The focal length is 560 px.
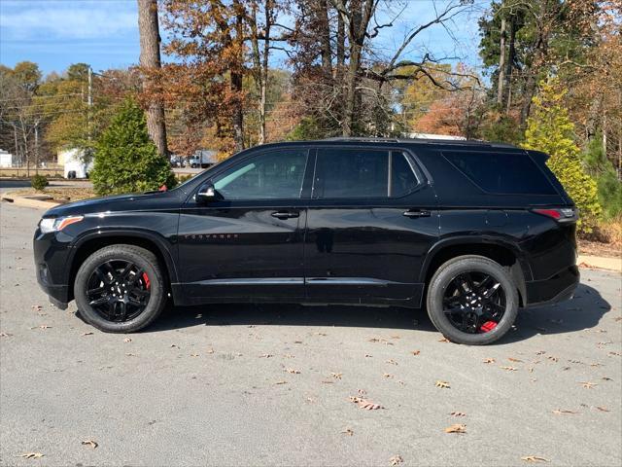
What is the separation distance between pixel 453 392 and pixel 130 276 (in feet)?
10.2

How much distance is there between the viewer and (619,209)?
13.5 m

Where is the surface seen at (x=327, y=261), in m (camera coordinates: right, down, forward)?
(0.15, 0.26, 5.25)

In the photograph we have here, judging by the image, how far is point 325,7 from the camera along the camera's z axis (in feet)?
54.9

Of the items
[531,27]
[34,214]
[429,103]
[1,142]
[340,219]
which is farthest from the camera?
[1,142]

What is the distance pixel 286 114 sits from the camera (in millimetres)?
20828

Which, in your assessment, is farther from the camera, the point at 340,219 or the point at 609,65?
the point at 609,65

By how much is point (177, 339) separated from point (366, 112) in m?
11.6

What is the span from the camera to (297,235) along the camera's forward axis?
5.21 m

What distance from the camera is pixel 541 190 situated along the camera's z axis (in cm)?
547

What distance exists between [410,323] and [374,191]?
162cm

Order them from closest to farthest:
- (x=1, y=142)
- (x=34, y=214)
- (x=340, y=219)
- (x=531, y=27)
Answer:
(x=340, y=219), (x=34, y=214), (x=531, y=27), (x=1, y=142)

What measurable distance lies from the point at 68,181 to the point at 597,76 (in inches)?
1551

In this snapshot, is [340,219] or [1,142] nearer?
[340,219]

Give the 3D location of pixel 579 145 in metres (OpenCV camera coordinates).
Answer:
(10.53, -3.45, 22.08)

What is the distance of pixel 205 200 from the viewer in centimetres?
518

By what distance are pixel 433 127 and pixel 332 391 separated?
44997mm

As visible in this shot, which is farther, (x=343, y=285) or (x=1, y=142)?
(x=1, y=142)

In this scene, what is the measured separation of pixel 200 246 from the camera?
5.23 meters

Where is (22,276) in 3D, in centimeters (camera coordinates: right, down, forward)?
(-393, 59, 769)

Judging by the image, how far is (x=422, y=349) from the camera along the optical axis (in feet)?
17.2

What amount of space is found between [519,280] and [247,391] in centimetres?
285

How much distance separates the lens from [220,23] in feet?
56.9
